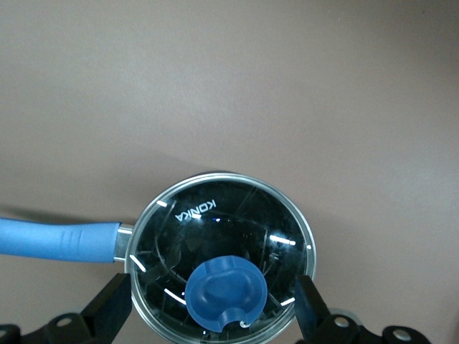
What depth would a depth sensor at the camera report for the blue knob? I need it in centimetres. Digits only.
20.4

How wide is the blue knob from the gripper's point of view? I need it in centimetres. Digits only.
6.0

